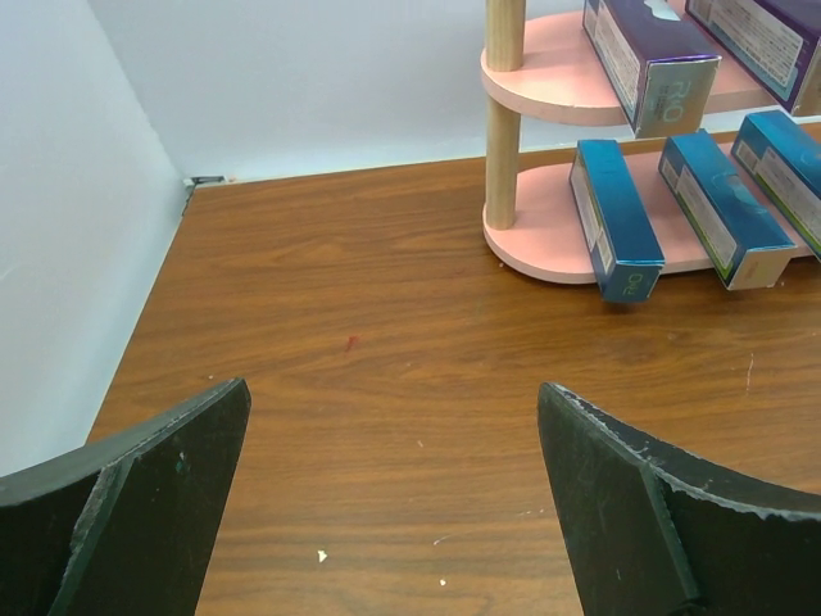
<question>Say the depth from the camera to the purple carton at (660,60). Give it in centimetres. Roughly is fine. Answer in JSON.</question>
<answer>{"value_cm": 28}</answer>
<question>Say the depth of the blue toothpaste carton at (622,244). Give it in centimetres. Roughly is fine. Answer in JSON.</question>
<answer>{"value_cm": 42}</answer>
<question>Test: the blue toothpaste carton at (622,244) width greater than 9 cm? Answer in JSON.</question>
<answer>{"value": false}</answer>
